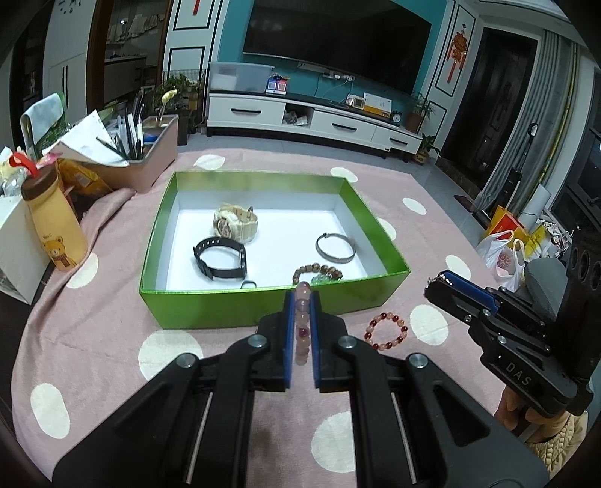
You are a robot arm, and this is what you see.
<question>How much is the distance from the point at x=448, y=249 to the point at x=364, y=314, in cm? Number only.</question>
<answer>29.1</answer>
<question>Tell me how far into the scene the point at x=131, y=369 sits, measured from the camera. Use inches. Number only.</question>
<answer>6.2</answer>
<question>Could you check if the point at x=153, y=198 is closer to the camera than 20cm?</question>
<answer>no</answer>
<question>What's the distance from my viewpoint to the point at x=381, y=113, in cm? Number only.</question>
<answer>196.2</answer>
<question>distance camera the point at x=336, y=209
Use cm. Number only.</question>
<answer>40.6</answer>
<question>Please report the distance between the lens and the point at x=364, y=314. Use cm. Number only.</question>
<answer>27.3</answer>
